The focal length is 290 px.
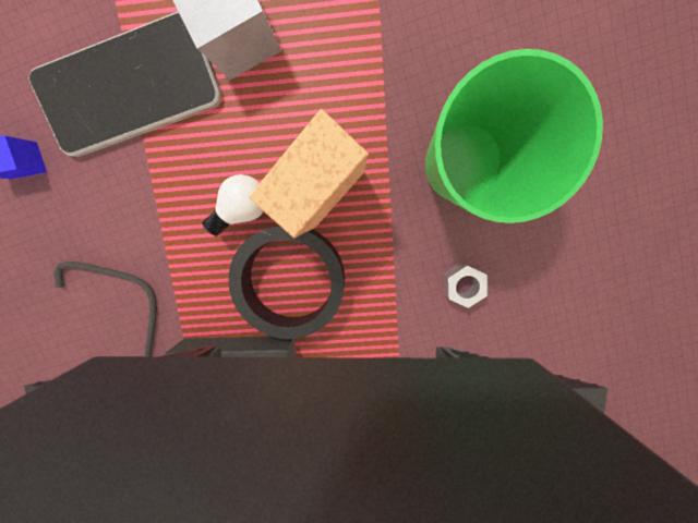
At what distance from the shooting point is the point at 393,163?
24.5 centimetres

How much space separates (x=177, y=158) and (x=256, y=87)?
0.091m

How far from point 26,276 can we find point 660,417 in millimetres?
624

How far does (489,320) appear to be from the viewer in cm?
26.9

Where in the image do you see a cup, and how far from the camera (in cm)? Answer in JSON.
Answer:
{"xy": [516, 136], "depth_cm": 21.4}

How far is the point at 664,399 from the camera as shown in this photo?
0.278 m

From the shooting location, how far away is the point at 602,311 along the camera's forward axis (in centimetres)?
26.4

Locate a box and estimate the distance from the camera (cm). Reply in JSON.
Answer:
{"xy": [311, 175], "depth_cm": 16.3}

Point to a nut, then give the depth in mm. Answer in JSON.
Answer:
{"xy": [473, 290], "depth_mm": 255}

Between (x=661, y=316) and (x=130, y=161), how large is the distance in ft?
1.619

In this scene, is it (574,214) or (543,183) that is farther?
(574,214)

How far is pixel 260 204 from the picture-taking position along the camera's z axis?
0.167 metres

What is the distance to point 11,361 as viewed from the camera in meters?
0.292

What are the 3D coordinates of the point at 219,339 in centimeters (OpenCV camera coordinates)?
(-12.3, 7.4, 27.5)

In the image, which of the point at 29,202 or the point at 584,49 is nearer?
the point at 584,49

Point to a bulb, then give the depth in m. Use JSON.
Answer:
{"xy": [232, 205], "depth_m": 0.220}

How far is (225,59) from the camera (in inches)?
8.30

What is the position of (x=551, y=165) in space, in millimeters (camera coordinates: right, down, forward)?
(131, -62, 187)

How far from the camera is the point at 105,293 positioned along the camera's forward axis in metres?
0.275

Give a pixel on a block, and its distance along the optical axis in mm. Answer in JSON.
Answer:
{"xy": [229, 33], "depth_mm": 189}

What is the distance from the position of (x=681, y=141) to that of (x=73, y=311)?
0.557 meters

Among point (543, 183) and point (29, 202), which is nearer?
point (543, 183)

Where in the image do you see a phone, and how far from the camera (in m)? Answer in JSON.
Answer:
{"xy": [125, 86], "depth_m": 0.232}
